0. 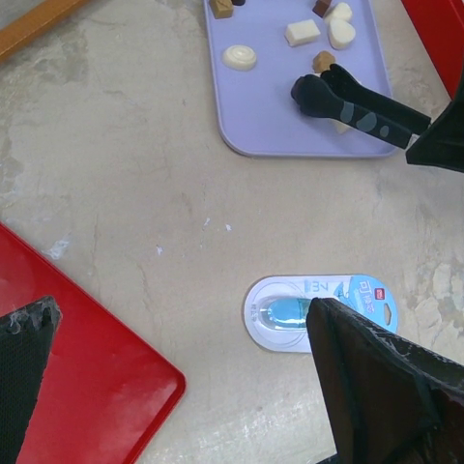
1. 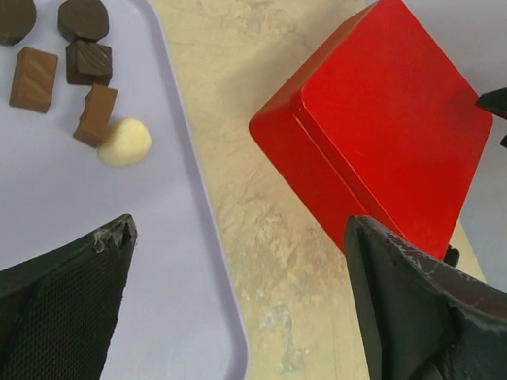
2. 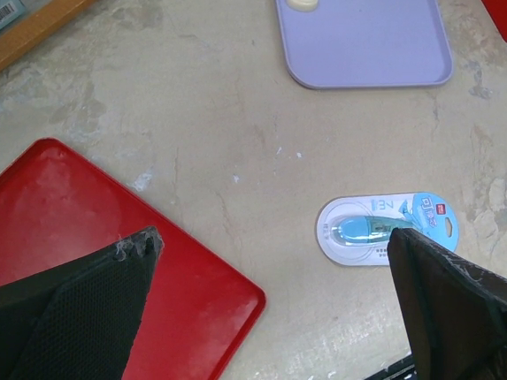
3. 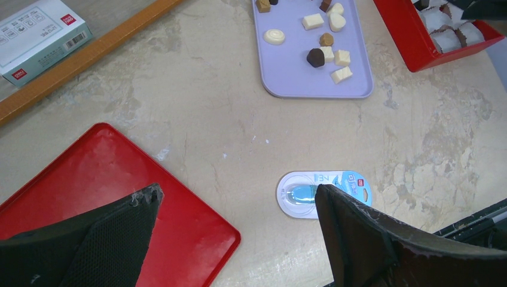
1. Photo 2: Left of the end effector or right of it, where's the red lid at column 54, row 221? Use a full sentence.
To line up with the red lid at column 54, row 221, the gripper must shift left.
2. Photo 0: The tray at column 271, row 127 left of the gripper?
No.
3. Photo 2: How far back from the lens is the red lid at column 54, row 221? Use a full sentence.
By my estimate, the red lid at column 54, row 221 is 322 mm from the camera.
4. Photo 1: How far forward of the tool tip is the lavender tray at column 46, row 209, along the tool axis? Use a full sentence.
The axial distance from the jaws to the lavender tray at column 46, row 209 is 57 mm.
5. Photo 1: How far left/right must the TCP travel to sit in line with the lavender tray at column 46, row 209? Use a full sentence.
The left/right displacement of the lavender tray at column 46, row 209 relative to the tool tip is 121 mm left.
